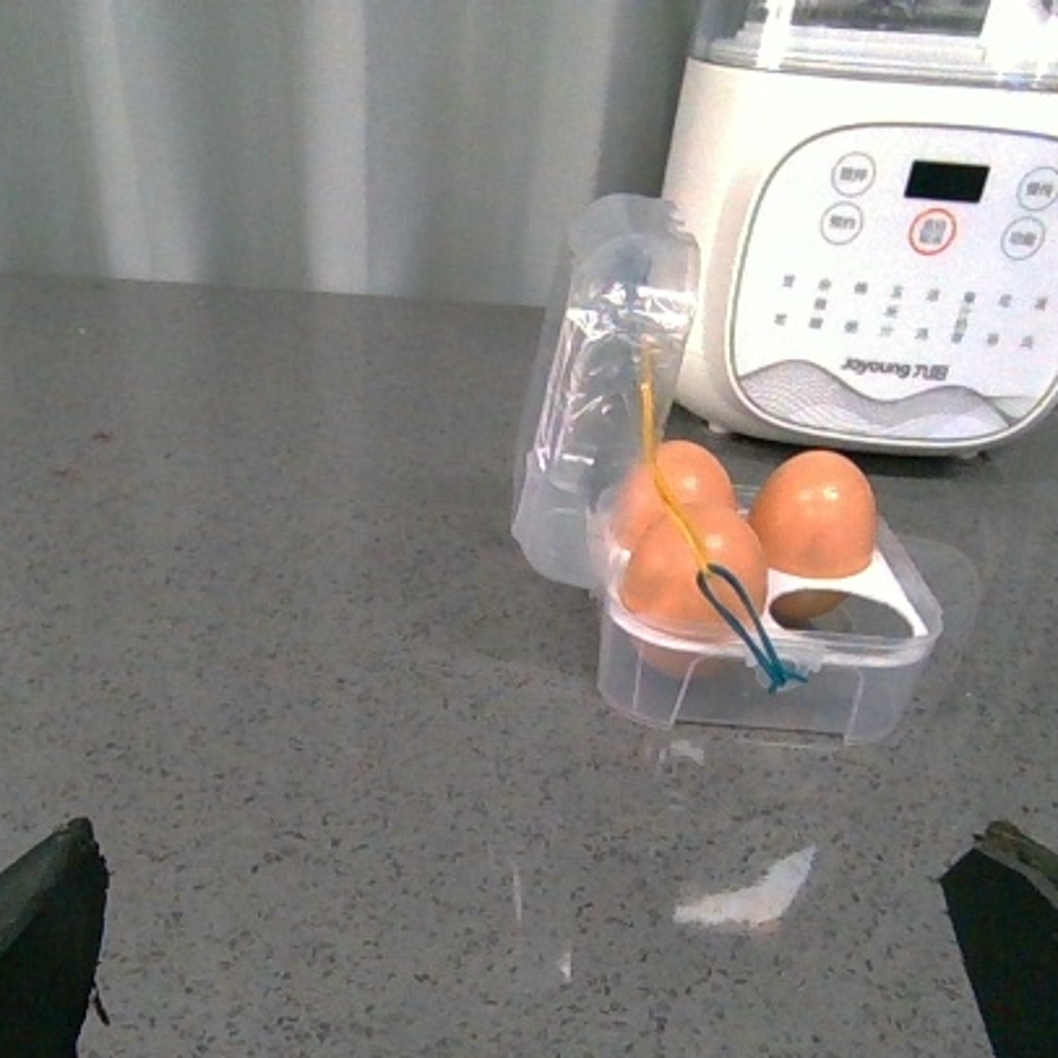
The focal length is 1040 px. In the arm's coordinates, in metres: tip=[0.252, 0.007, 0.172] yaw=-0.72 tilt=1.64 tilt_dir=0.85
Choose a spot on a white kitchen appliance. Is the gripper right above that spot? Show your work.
White kitchen appliance: at (900, 181)
Going straight down, the gripper lands: below the picture
Offset right in the picture ≈ 0.187 m
Offset up in the picture ≈ 0.394 m
Picture right, in the arm's axes = (cos(yaw), sin(yaw)) = (cos(-0.72), sin(-0.72)) = (0.752, -0.659)
Picture up, in the arm's axes = (-sin(yaw), cos(yaw)) = (0.659, 0.752)
Move = offset right × picture right + offset up × picture up = 0.187 × (0.752, -0.659) + 0.394 × (0.659, 0.752) = (0.400, 0.173) m
Target = tip + move = (0.252, 0.007) + (0.400, 0.173) = (0.652, 0.180) m
Distance to move = √(0.400² + 0.173²) = 0.436 m
Lined up (within 0.02 m)? 0.436 ≥ 0.02, so no
